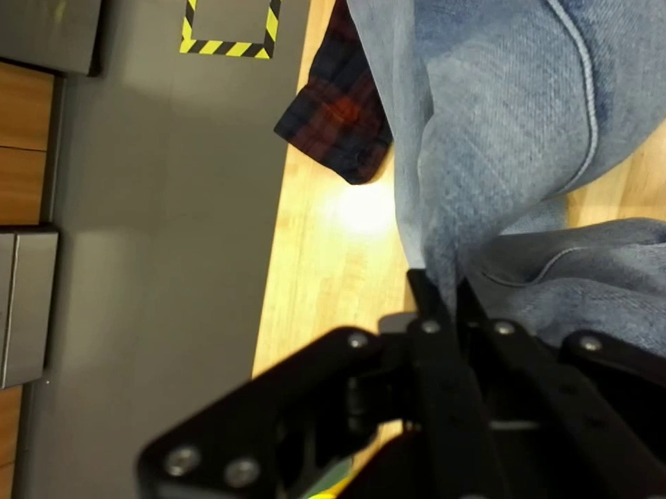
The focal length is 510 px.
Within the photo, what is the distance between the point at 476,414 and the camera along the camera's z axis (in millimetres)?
88

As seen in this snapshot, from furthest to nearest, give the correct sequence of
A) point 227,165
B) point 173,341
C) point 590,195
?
1. point 173,341
2. point 227,165
3. point 590,195

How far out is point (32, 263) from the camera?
2368 millimetres

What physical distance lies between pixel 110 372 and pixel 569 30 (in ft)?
8.614

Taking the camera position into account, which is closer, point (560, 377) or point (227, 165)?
point (560, 377)

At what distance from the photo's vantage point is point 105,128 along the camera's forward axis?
91.33 inches

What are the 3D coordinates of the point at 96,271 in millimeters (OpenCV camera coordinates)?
(-1110, 103, 2436)

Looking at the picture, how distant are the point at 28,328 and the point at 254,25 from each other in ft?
5.754

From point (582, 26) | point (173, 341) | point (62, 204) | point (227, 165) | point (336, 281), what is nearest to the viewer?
point (582, 26)

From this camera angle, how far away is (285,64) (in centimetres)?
177.3

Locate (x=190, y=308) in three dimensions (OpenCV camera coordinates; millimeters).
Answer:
(-587, 242, 2121)

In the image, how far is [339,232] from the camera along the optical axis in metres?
0.554

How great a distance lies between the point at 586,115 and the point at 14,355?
9.212 feet

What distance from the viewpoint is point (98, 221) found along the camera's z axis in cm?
239.5

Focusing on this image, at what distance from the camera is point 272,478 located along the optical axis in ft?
0.277

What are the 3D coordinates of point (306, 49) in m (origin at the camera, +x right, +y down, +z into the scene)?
(-0.029, -0.220, 0.561)

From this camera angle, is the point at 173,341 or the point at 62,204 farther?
the point at 62,204

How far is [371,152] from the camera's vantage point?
1.698 ft

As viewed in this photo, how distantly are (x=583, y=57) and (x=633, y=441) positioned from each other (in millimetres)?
114

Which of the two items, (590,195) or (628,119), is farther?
(590,195)

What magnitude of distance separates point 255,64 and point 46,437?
228.6 centimetres

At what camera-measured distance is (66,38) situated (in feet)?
6.739

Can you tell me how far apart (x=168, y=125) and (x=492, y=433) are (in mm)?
2200
